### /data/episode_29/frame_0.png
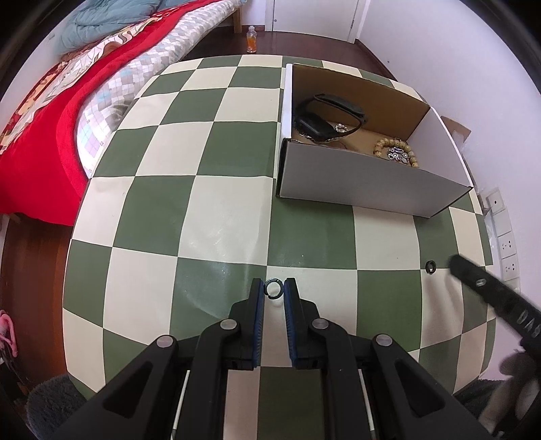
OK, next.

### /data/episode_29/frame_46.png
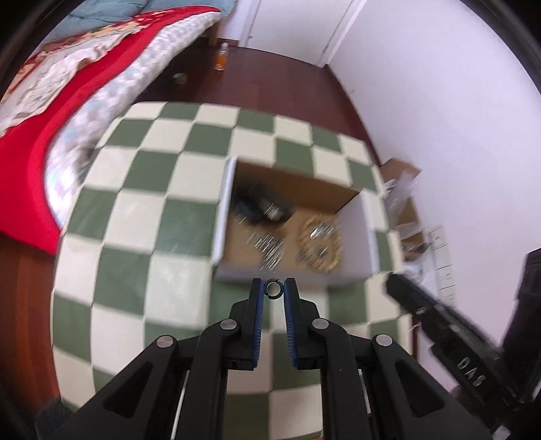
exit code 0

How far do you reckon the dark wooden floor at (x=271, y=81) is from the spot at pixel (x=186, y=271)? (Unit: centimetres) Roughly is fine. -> 155cm
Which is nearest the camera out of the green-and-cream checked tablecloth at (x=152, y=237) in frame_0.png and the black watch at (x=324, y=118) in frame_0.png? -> the green-and-cream checked tablecloth
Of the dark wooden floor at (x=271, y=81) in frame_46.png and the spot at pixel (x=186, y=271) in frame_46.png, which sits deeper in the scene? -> the dark wooden floor at (x=271, y=81) in frame_46.png
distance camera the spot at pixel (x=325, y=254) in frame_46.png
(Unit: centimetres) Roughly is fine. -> 29cm
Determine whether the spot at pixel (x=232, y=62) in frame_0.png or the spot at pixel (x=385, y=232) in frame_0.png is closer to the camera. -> the spot at pixel (x=385, y=232) in frame_0.png
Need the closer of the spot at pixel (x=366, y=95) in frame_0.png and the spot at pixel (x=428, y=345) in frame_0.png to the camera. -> the spot at pixel (x=428, y=345) in frame_0.png
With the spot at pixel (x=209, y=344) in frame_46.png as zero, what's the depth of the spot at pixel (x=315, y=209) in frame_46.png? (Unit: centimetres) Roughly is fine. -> 24cm
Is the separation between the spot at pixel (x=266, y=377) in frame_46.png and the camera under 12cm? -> no
